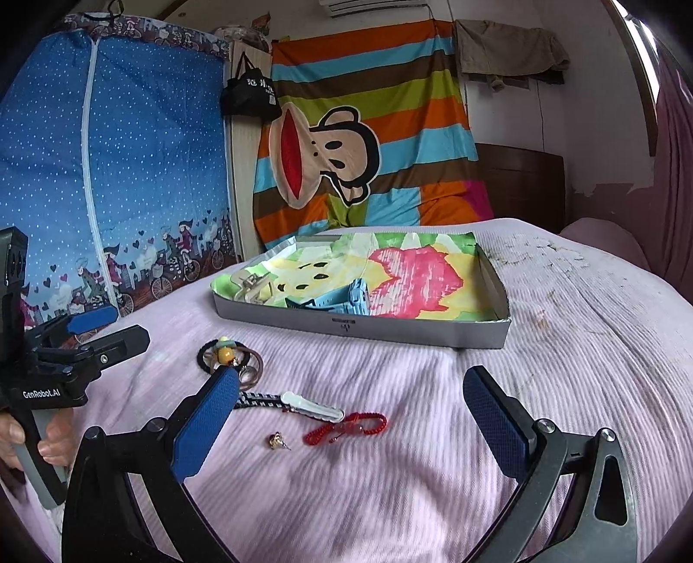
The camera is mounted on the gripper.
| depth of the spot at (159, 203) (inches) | 31.4 |
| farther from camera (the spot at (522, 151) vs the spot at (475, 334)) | spot at (522, 151) |
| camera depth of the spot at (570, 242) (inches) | 15.3 |
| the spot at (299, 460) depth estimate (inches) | 6.2 |
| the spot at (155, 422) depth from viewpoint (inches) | 2.4 |
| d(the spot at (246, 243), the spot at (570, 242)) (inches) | 58.8 |
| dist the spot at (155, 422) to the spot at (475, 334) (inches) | 9.7 |
